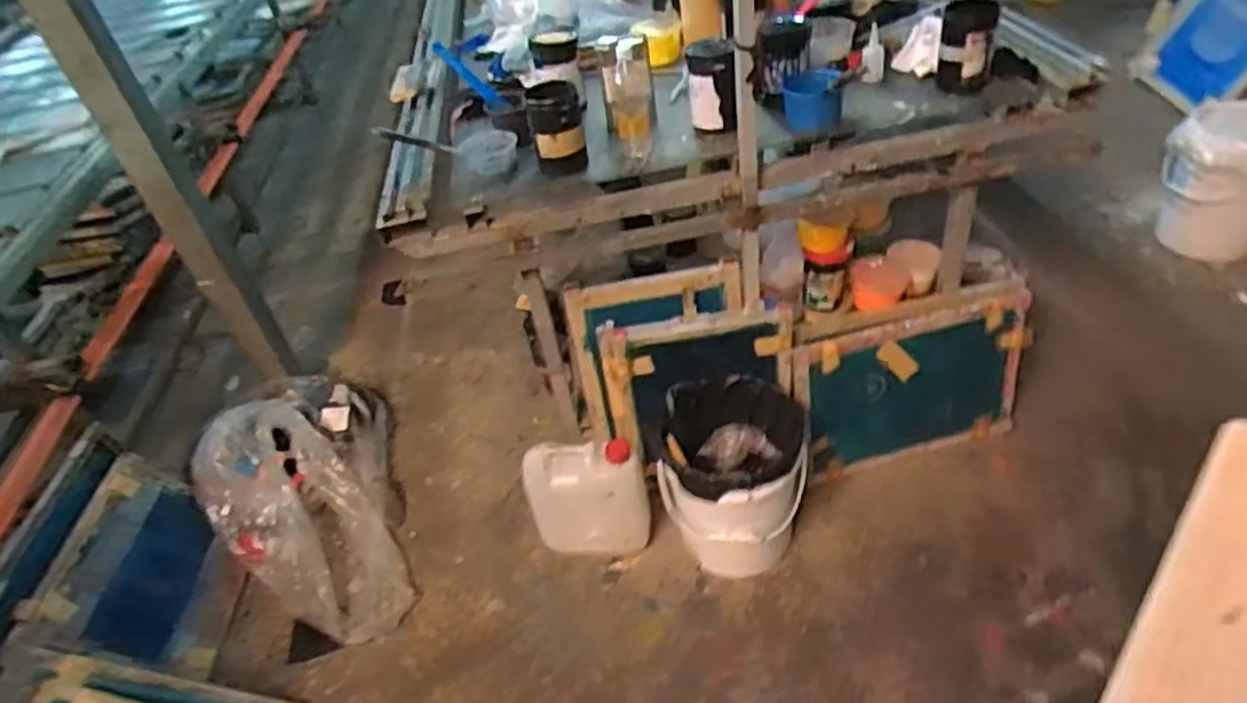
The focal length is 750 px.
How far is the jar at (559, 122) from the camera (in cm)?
151.7
